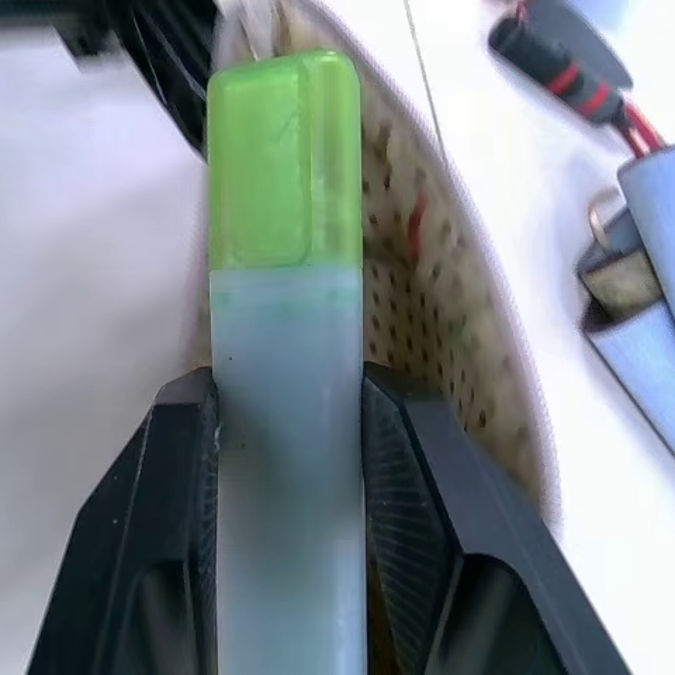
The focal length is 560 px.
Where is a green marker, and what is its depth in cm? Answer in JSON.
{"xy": [286, 168], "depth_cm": 8.9}
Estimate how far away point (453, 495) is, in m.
0.061
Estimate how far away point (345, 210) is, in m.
0.089
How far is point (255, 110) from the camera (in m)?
0.090
